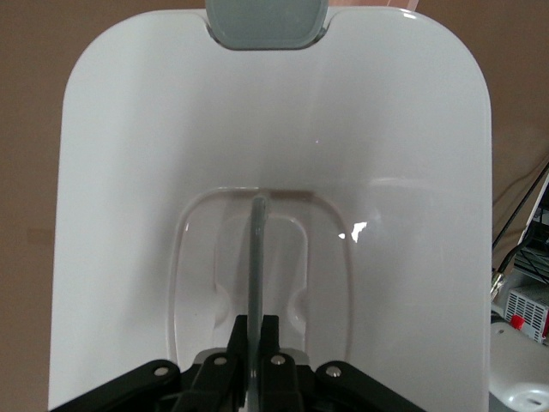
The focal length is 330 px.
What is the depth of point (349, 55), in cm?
17.5
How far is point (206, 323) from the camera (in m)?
0.194
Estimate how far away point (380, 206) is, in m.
0.184
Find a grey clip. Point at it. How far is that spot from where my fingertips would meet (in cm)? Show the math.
Where the fingertips would meet: at (256, 335), depth ≈ 16.4 cm
Grey clip: at (244, 25), depth ≈ 16.9 cm
Ahead = object depth - fingertip depth = 16.9 - 16.4 = 0.5 cm
Right of the fingertips ≈ -0.6 cm
Down from the fingertips ≈ -15.7 cm
Distance = √(ahead² + right² + down²) = √(0.5² + (-0.6)² + (-15.7)²) = 15.7 cm
